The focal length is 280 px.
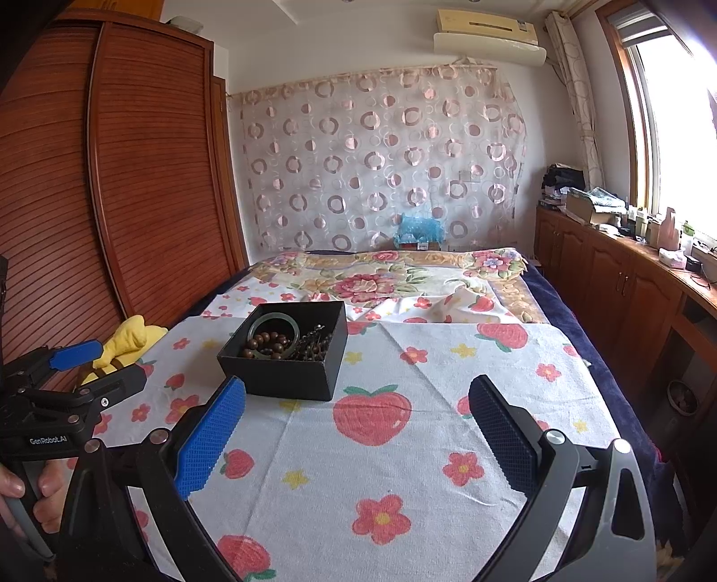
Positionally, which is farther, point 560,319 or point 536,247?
point 536,247

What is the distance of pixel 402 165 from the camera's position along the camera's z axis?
6.128 feet

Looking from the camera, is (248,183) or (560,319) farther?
(248,183)

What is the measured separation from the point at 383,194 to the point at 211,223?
1294 millimetres

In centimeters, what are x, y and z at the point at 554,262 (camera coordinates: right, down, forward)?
(139.7, -28.0, 158.2)

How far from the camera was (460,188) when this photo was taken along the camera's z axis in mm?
1849

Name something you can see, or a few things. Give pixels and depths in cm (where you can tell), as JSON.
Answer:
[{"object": "bangle", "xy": [273, 316]}, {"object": "box", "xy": [287, 374], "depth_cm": 27.0}]

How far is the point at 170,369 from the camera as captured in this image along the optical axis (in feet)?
1.127

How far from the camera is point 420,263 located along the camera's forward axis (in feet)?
4.401

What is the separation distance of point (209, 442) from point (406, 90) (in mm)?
2227

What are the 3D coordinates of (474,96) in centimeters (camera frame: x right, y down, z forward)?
(86.0, -150.9, 147.8)

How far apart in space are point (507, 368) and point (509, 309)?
0.729 m

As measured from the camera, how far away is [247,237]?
2309mm

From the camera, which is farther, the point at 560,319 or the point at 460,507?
the point at 560,319

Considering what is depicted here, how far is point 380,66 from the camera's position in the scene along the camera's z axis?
1512 millimetres

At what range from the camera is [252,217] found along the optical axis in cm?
222.2

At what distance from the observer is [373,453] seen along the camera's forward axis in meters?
0.220

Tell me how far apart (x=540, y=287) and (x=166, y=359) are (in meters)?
1.283
